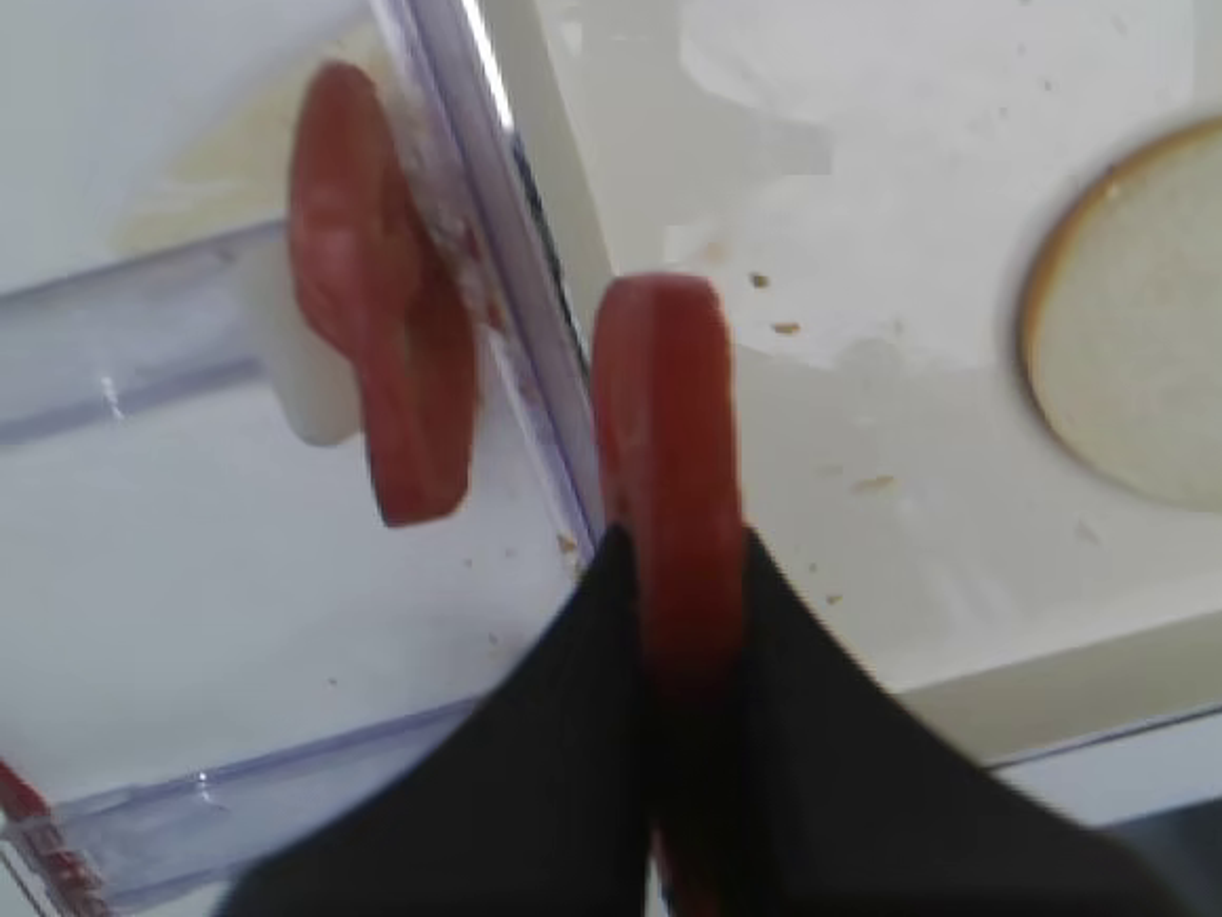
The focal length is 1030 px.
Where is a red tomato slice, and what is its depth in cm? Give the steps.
Position in the image: (662, 338)
Opposite edges: (654, 274), (686, 696)
Size in the image = √((686 - 654)² + (696 - 274)²) = 423 px
Actual size ≈ 3.9 cm
Depth = focal length · actual size / size in the image = 1030 · 3.9 / 423 = 9.5 cm
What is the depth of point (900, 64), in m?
0.223
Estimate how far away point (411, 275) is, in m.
0.195
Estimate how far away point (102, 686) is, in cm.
26.8
